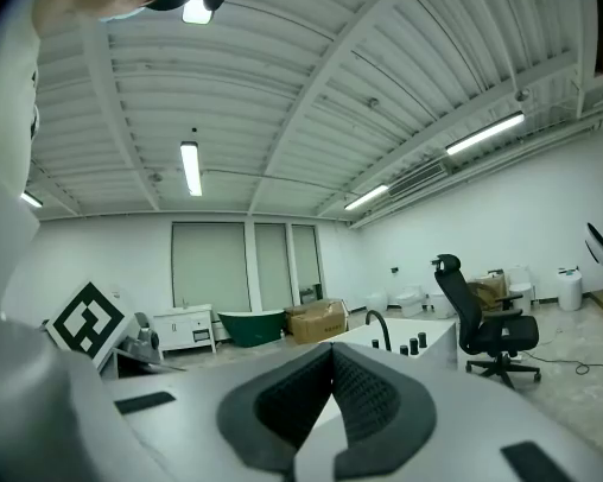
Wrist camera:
Q1. Please tell me the depth of the point at column 293, row 302 as seen from the camera. (in feet)
A1. About 13.9 feet.

Q2. How far away from the viewer does the point at column 336, row 121 sit (feet)?
A2. About 6.7 feet.

Q3. From where this photo was taken, how far away is the faucet at column 385, row 329 (feet)?
A3. About 2.3 feet.

Q4. Check whether the point at column 444, row 296 lies at a greater depth than the point at column 467, row 292. Reply YES or NO.
A4. YES.

Q5. Need the closer of the point at column 360, row 318 and the point at column 383, row 124 to the camera.
A5. The point at column 383, row 124.

Q6. Estimate the camera's range to the point at column 408, row 255. (in feet)
A6. About 12.5 feet.

Q7. What is the direct line distance between the point at column 360, row 318 and the faucet at column 385, row 329 (feet)?
A7. About 11.7 feet.

